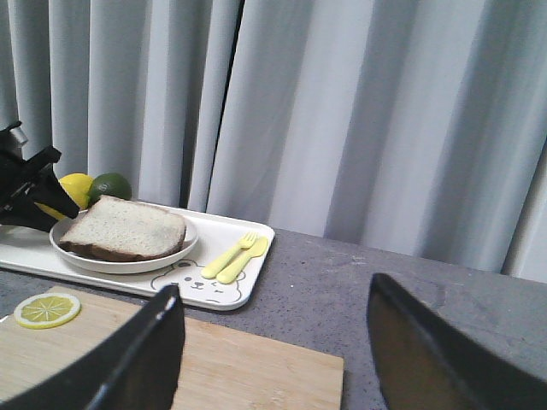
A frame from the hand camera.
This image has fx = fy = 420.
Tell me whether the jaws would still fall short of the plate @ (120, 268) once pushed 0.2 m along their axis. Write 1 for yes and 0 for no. 1
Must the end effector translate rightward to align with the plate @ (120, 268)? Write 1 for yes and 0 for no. 0
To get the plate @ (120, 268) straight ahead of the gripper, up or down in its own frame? down
